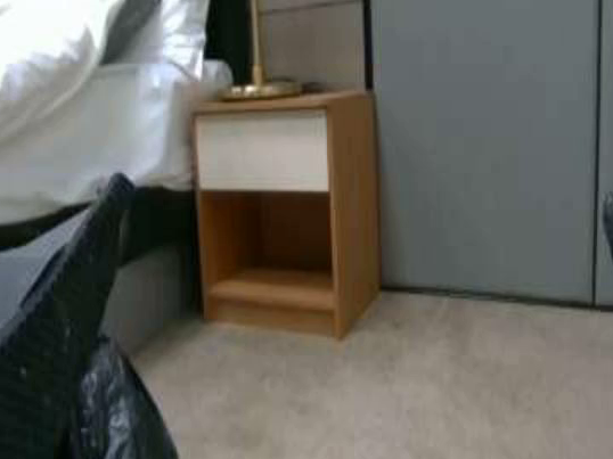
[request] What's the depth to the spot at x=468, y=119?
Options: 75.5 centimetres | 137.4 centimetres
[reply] 137.4 centimetres
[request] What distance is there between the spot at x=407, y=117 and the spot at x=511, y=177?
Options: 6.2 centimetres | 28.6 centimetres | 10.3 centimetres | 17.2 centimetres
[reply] 28.6 centimetres
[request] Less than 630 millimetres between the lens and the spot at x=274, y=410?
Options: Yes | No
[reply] No
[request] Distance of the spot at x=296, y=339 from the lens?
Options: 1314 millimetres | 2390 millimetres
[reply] 1314 millimetres
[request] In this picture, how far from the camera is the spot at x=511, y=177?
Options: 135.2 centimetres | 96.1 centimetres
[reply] 135.2 centimetres
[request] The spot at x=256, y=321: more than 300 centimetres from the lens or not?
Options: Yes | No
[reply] No
